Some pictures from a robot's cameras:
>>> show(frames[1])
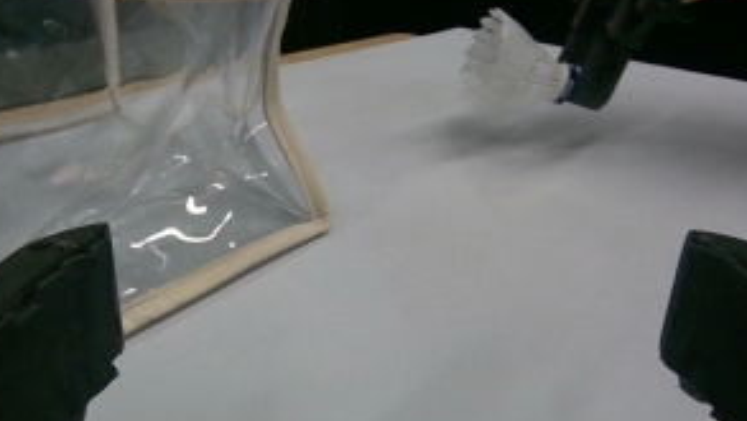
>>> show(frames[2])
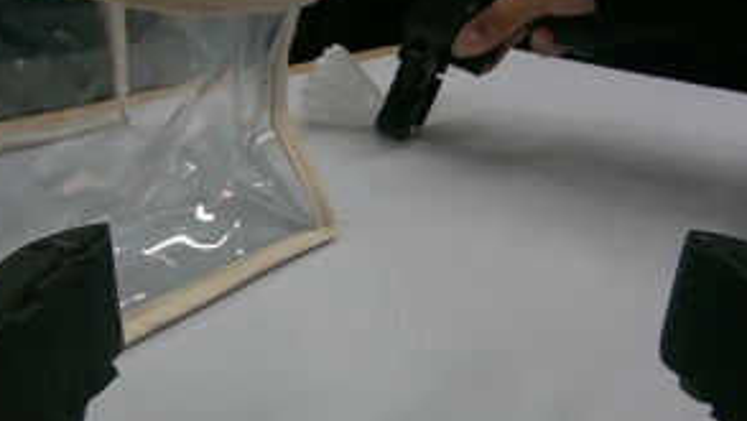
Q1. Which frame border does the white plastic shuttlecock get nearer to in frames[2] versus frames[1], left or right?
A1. left

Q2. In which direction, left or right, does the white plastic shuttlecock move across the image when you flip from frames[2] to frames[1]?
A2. right

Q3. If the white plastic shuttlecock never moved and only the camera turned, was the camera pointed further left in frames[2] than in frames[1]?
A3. no

